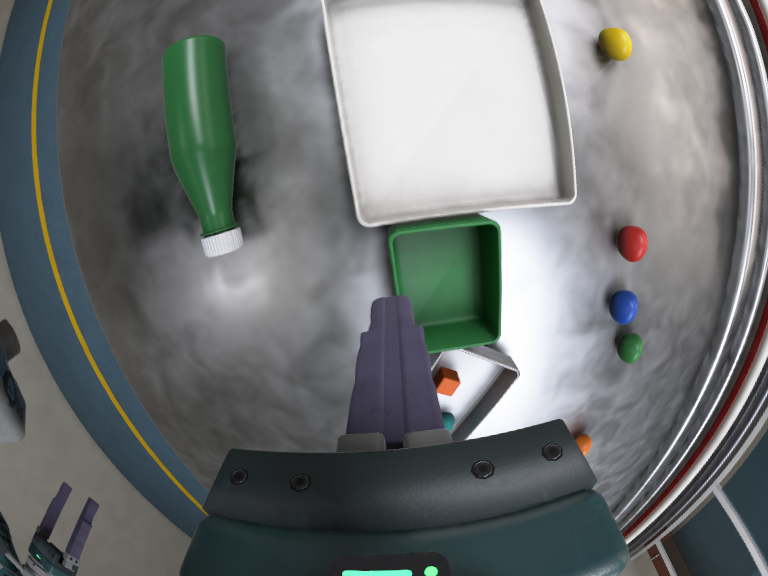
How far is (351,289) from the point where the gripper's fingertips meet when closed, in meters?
0.097

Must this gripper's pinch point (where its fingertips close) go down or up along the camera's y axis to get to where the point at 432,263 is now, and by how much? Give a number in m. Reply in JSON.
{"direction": "up", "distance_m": 0.033}

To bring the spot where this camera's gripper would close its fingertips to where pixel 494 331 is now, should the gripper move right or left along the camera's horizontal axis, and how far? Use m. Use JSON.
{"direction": "right", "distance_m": 0.087}

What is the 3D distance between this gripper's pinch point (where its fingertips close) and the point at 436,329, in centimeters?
10.3

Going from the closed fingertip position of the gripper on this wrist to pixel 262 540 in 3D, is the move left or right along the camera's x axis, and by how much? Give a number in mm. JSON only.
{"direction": "left", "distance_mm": 27}

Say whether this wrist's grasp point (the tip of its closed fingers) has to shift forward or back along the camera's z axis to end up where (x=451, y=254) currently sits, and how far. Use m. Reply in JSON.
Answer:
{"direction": "forward", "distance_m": 0.075}

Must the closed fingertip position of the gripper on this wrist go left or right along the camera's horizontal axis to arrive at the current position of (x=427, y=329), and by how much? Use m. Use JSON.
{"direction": "right", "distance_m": 0.034}

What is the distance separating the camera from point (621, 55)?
14.6cm

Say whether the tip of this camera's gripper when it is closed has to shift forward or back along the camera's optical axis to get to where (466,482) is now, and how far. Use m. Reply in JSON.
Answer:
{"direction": "back", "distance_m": 0.121}

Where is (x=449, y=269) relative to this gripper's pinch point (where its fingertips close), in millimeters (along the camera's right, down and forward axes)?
(51, -28, 80)

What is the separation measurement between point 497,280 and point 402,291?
0.269 feet

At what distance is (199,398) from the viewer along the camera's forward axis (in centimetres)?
31.4

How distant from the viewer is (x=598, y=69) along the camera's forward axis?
0.575 feet

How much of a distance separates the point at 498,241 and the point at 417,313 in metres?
0.100

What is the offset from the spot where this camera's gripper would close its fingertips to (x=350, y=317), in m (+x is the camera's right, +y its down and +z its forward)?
(-0.035, 0.014, 0.100)

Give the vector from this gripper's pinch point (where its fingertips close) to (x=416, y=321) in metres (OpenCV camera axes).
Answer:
(0.025, 0.018, 0.098)

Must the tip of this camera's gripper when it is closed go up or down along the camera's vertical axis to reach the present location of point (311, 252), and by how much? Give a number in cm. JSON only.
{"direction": "up", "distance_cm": 4.2}

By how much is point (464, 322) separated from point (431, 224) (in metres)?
0.104

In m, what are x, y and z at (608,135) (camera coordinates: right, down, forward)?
(0.214, -0.145, 0.200)

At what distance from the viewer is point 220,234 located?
198mm
